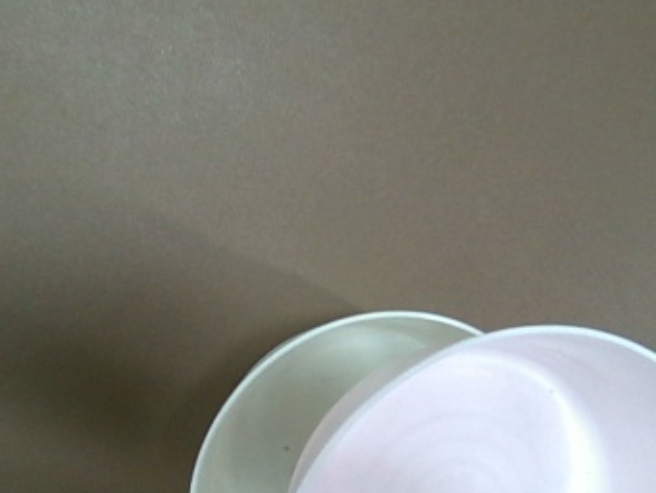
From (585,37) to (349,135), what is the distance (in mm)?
93

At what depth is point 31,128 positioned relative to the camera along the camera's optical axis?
0.762 ft

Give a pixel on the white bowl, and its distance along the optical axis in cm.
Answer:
(276, 455), 24.2 cm

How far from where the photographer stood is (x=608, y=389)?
0.587ft

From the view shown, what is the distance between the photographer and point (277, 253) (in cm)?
25.2

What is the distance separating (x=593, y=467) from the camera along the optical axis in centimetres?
19.4

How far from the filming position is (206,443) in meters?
0.23

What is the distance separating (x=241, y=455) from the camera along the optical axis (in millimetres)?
236

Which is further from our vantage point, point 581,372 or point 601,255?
point 601,255

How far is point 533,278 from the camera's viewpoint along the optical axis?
10.80 inches

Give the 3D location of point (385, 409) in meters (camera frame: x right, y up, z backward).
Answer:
(0.015, -0.042, -0.188)

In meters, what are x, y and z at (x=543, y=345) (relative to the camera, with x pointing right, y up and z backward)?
(0.051, -0.024, -0.176)

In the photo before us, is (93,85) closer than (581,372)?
No

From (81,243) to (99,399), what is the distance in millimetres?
52

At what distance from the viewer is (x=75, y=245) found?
9.35 inches

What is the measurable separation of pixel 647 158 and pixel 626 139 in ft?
0.04

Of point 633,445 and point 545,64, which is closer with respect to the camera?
point 633,445

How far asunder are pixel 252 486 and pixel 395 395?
7.7cm
